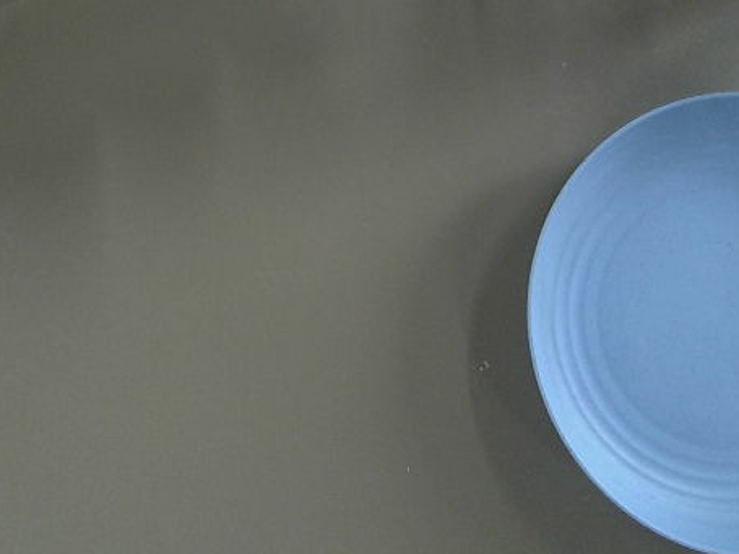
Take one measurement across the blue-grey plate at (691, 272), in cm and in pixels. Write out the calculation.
Real size ≈ 21.6 cm
Edge pixels: (687, 99), (687, 545)
Size in pixels = 545 - 99 = 446 px
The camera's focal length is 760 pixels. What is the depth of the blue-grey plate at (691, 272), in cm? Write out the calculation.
Distance from the camera = focal length * real size / size in pixels = 760 * 21.6 / 446 = 36.8 cm
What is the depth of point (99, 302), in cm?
38.1
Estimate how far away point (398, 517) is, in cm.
37.6
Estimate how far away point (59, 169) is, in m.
0.39
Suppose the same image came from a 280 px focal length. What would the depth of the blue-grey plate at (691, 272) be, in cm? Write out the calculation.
Distance from the camera = focal length * real size / size in pixels = 280 * 21.6 / 446 = 13.6 cm
